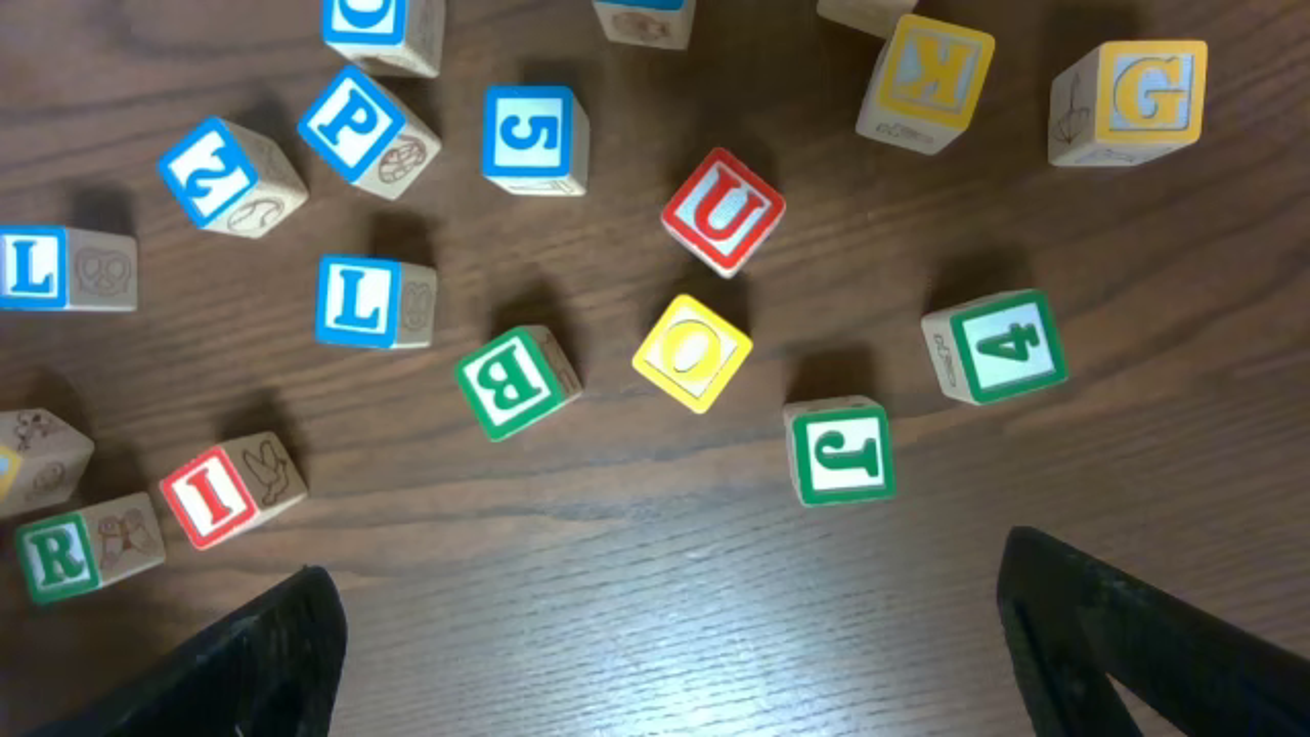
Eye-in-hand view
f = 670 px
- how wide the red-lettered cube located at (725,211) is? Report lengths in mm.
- 31 mm.
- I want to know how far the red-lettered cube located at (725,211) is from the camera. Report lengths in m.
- 0.22 m.
